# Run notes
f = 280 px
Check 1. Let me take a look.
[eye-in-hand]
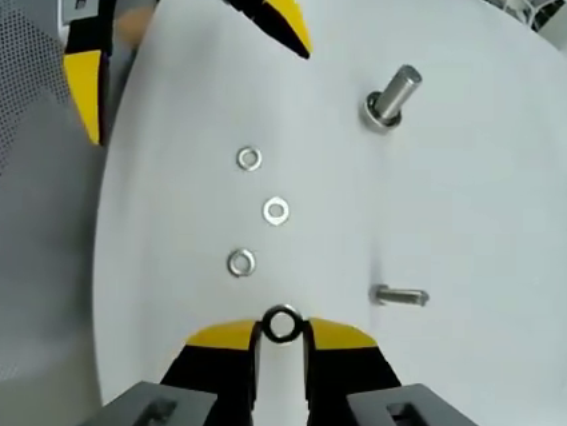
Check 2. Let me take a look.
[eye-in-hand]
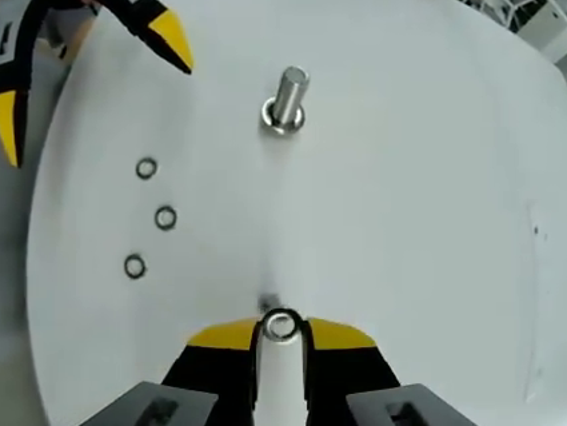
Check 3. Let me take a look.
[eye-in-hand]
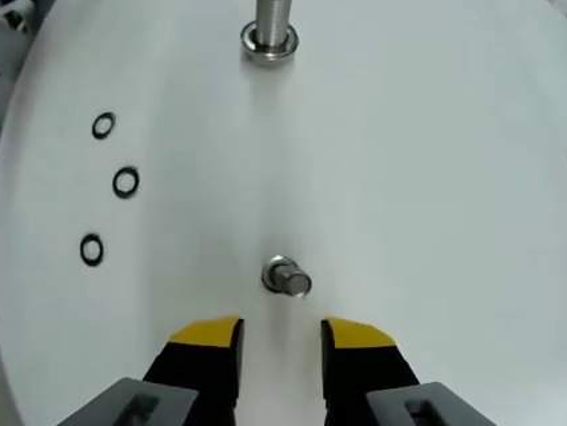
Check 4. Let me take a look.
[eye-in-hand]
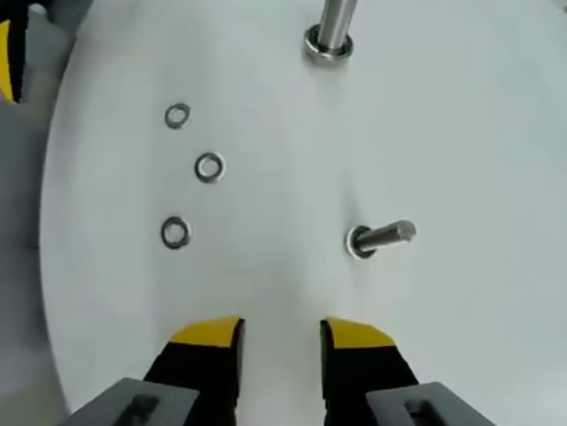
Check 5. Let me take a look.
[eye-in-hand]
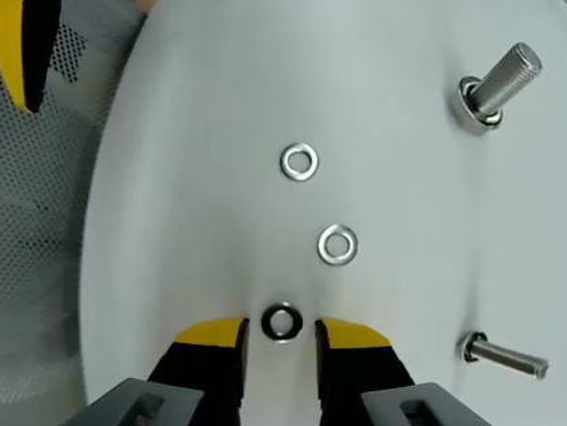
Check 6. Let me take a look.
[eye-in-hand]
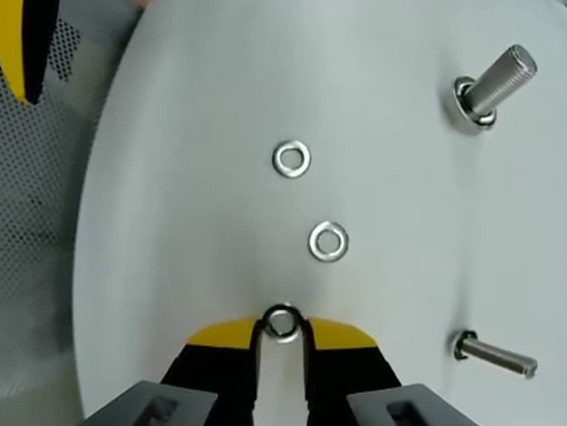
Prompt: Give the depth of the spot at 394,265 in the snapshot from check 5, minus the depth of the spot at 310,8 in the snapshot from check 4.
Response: -7.1 centimetres

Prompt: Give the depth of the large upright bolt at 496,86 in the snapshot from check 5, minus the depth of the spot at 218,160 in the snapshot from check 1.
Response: -10.0 centimetres

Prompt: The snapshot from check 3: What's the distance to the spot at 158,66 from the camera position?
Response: Approx. 16.0 centimetres

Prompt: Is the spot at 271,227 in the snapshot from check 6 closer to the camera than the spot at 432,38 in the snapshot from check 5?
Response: Yep

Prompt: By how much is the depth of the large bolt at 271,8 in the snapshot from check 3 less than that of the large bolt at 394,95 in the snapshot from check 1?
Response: 6.6 centimetres

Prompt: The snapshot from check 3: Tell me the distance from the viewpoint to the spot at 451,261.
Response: Approx. 15.9 centimetres

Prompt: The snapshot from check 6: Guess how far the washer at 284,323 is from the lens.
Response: Approx. 12.8 centimetres

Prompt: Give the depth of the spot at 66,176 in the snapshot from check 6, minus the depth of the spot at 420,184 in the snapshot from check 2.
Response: -10.0 centimetres

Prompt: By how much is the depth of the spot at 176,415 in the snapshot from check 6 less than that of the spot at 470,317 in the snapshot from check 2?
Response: 18.8 centimetres

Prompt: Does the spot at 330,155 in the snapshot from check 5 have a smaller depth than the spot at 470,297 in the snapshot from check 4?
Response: Yep

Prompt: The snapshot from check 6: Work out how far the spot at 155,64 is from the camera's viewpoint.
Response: Approx. 14.9 centimetres

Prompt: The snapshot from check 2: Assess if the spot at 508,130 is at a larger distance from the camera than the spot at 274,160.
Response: Yep

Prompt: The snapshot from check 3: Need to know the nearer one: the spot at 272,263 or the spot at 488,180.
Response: The spot at 272,263

